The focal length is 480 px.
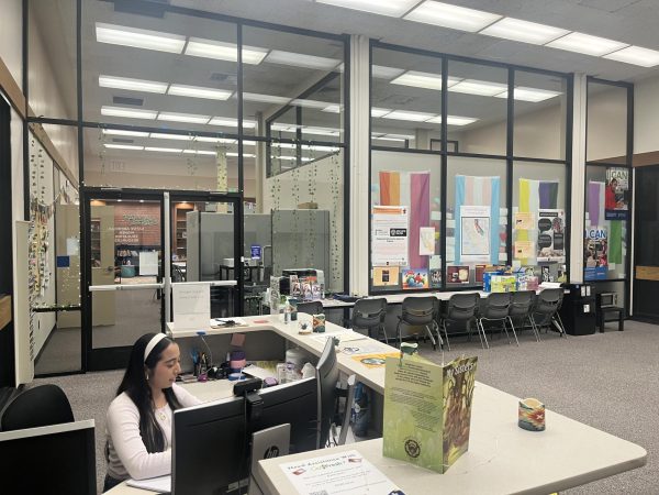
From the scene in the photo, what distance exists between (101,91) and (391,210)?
16.5ft

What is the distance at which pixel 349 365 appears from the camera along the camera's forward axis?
2.34 meters

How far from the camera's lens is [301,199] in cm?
708

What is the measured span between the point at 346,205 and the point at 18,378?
13.8 ft

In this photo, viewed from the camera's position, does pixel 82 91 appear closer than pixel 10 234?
No

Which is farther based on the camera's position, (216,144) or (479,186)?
(479,186)

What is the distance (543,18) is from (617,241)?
4724 mm

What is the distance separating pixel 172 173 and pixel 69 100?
202cm

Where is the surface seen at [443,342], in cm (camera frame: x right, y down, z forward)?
(165, 138, 693)

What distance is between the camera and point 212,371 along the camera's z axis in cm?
315

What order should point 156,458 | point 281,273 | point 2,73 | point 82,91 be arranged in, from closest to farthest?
point 156,458 < point 2,73 < point 82,91 < point 281,273

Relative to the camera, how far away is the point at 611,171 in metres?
8.43

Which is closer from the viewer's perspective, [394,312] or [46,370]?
[46,370]

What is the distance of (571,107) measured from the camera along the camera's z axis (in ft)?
26.4

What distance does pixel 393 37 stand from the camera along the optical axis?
6477 millimetres

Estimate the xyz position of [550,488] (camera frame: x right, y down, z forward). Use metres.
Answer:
(0.63, 0.68, 1.36)

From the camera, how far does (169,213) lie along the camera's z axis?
18.5ft

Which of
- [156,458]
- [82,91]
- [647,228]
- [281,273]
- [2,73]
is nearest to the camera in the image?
[156,458]

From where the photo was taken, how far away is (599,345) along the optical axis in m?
6.80

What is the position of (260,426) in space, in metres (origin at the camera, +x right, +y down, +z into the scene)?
(-0.21, 0.56, 1.50)

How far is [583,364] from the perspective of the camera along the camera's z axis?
19.0 feet

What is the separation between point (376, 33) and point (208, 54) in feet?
7.42

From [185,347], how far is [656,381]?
4918mm
